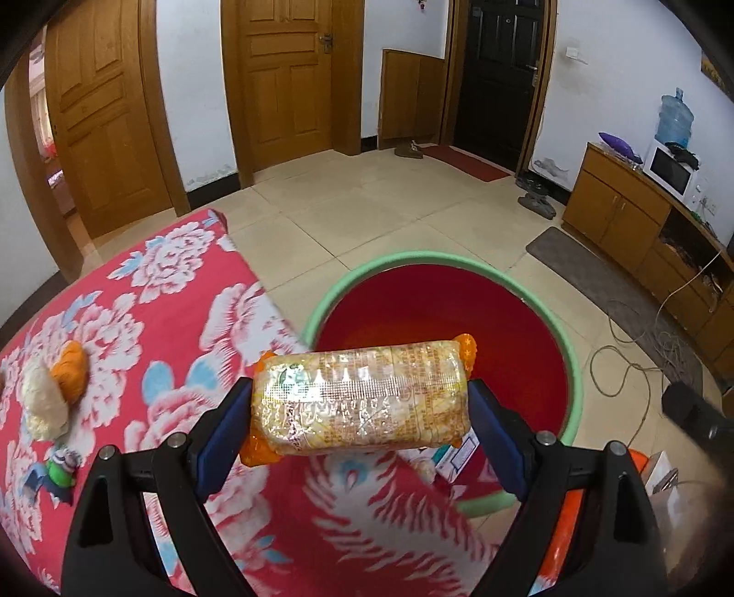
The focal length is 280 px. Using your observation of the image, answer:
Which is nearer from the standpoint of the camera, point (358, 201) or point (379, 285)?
point (379, 285)

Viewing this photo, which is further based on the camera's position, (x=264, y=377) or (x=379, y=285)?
(x=379, y=285)

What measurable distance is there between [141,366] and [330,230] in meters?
1.155

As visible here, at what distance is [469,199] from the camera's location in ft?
5.070

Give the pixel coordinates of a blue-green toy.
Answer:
(57, 473)

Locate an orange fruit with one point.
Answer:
[71, 369]

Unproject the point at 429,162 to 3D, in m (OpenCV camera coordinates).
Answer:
(0.501, -1.086, 1.944)

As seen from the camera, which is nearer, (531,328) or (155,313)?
(155,313)

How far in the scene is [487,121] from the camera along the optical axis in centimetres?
194.5

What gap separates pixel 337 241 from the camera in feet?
3.936

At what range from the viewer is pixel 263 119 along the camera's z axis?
5.091 feet

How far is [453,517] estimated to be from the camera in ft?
0.380

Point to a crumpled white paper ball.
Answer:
(44, 404)

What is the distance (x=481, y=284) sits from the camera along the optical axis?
0.922 ft

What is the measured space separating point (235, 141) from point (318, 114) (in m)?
0.777

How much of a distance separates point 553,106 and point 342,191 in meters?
1.723

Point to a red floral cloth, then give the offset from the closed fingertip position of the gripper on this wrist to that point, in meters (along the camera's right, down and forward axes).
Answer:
[152,294], offset (-0.210, -0.045, 0.092)

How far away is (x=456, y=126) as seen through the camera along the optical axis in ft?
7.344

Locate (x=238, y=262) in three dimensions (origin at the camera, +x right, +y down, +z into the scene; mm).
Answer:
(-122, -40, 253)

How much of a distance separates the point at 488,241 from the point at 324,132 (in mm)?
1574

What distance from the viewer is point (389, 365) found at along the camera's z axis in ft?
0.357
